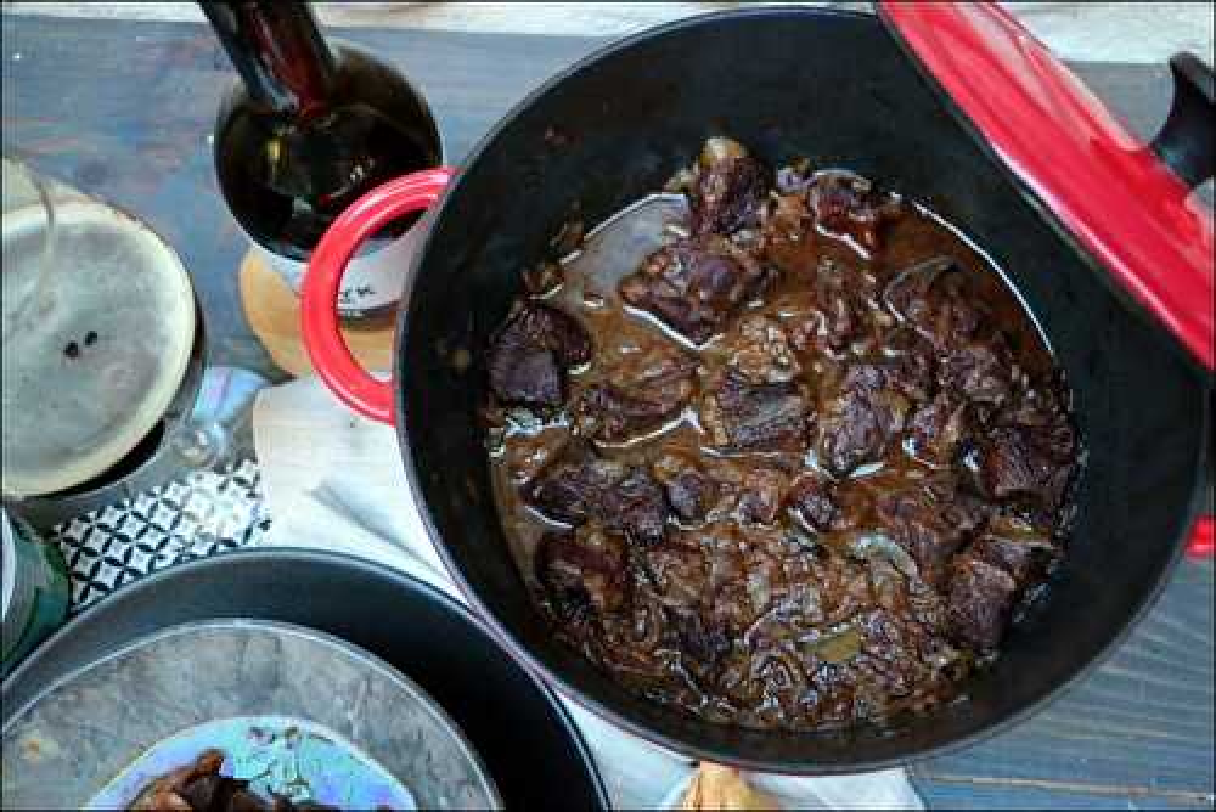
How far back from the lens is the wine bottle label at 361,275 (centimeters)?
I'd estimate 81.6 cm.
